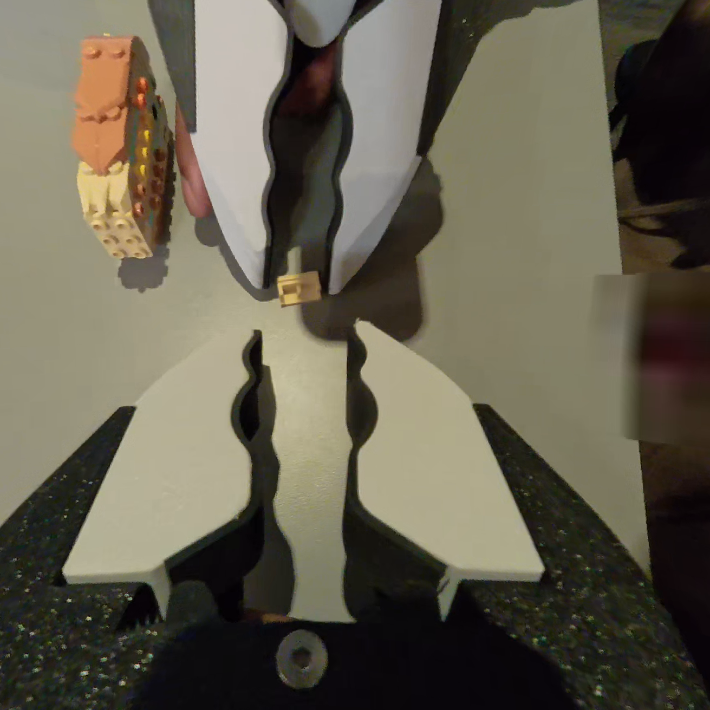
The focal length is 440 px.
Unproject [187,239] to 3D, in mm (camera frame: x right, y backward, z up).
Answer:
(-71, -174, 48)

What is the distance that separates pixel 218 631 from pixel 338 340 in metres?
0.123

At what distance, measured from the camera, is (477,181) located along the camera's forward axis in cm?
20.2

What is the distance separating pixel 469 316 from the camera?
0.178 m

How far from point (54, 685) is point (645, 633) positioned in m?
0.071

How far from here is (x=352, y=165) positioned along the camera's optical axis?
0.141 metres

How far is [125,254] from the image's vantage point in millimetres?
155

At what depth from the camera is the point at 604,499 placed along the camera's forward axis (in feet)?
0.521

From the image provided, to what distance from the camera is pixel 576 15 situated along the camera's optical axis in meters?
0.249

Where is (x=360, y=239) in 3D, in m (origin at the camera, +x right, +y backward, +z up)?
(0.001, -0.153, 0.040)

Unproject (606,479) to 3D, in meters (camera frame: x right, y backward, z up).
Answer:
(0.085, -0.161, -0.043)

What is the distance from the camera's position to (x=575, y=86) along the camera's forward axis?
9.05 inches

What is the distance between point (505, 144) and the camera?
21.2 centimetres

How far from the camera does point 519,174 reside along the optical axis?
0.206 meters
